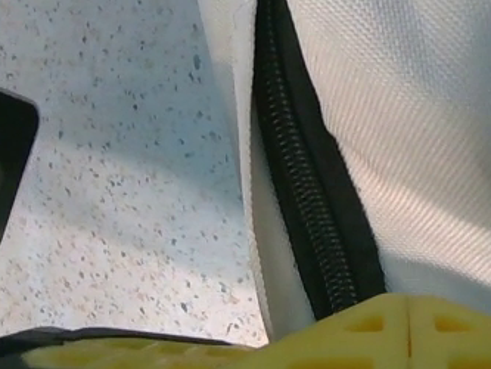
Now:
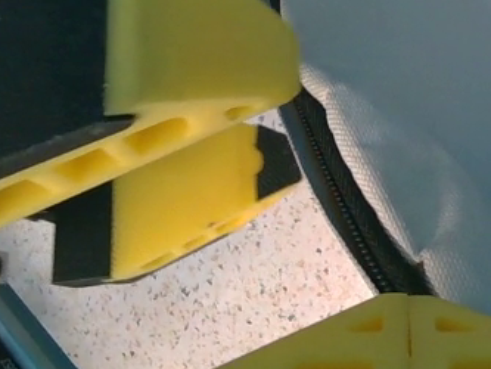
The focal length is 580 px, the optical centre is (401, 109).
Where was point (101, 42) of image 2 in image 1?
moved
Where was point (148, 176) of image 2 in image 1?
out of view
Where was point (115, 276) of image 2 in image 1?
out of view
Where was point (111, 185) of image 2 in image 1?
out of view
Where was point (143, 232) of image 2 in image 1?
out of view
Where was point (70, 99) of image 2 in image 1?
moved
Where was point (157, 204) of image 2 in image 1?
out of view
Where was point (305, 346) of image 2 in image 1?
on the gripper
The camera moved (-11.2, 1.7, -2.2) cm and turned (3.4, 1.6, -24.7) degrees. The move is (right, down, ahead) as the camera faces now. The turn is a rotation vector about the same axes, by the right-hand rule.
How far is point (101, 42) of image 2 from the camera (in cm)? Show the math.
Same point in image 1: it moved, so can't triangulate
Depth by eye ≈ 8.1 cm
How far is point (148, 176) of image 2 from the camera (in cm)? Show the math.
Same point in image 1: out of view, so can't triangulate
Depth by eye ≈ 17.3 cm
